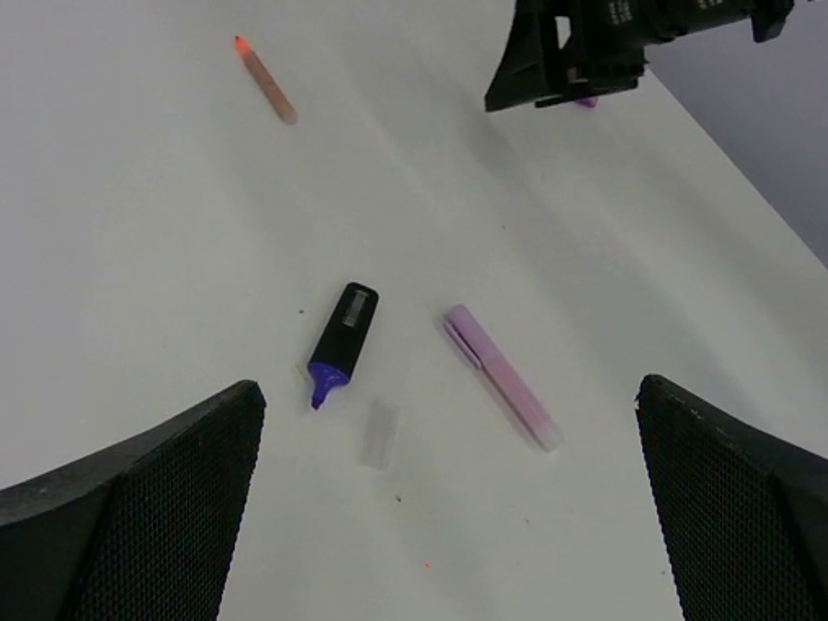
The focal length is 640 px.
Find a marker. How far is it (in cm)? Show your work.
Location: (333, 362)
Endpoints: (320, 338), (358, 356)
Span in the image = √((358 - 320)² + (356 - 338)²) = 42 px
Physical span ≈ 2.6 cm
Distance = focal length · physical span / span in the image = 640 · 2.6 / 42 = 39.6 cm
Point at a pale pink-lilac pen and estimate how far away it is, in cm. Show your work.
Location: (463, 330)
Endpoints: (450, 311), (556, 447)
Span in the image = √((556 - 450)² + (447 - 311)²) = 172 px
Physical span ≈ 11.7 cm
Distance = focal length · physical span / span in the image = 640 · 11.7 / 172 = 43.5 cm
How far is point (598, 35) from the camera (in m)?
0.415
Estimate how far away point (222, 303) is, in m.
0.402
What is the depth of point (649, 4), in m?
0.382
